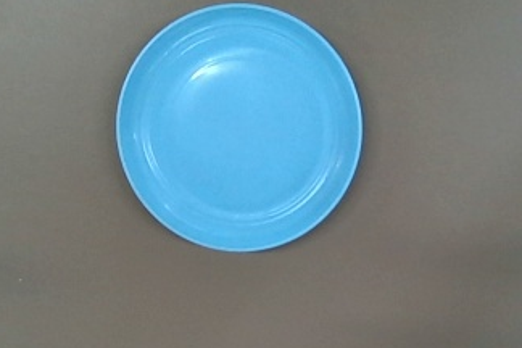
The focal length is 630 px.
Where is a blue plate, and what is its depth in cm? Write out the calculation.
Location: (240, 107)
Endpoints: (240, 4), (240, 250)
Apparent span = 250 − 4 = 246 px
True span ≈ 20.0 cm
Distance from the camera = focal length × true span ÷ apparent span = 630 × 20.0 ÷ 246 = 51.2 cm
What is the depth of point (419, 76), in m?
0.512
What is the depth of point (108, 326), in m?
0.572
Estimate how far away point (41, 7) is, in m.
0.512
